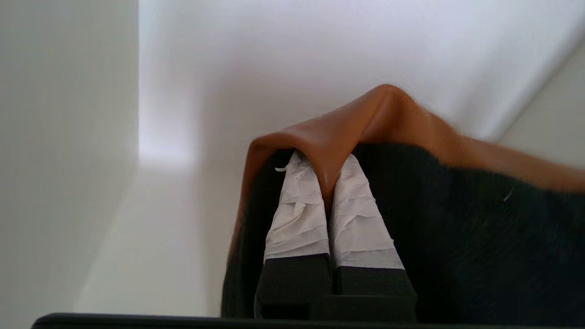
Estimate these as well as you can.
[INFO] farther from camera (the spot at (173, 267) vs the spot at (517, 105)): The spot at (517, 105).
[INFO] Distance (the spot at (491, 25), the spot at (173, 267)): 25.8 inches.
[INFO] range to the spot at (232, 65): 20.0 inches.
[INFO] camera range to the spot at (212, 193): 21.4 inches.
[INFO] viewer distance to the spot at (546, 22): 21.1 inches.
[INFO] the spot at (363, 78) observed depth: 22.0 inches.
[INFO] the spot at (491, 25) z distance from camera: 20.7 inches.
